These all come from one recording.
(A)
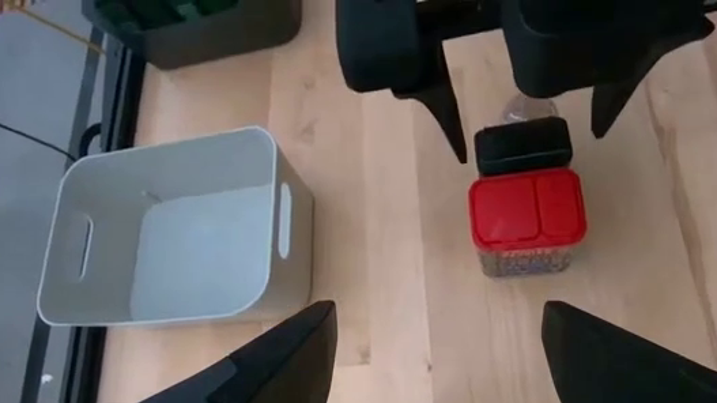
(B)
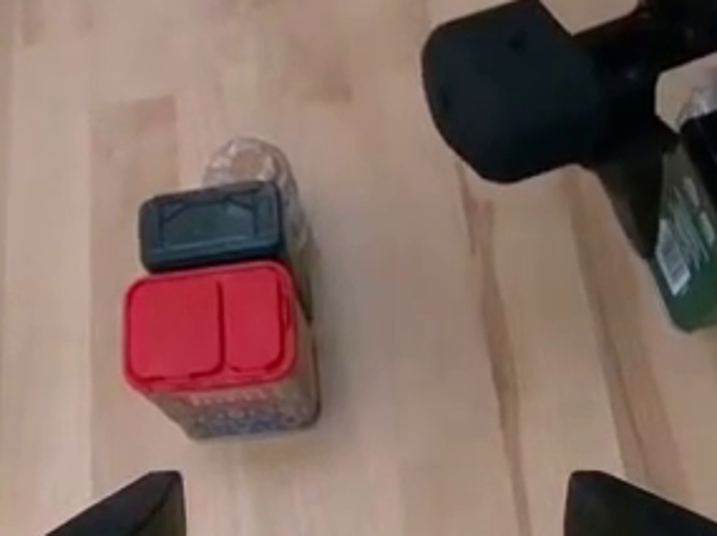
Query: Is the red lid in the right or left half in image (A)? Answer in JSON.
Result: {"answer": "right"}
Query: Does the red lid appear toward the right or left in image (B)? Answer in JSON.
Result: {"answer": "left"}
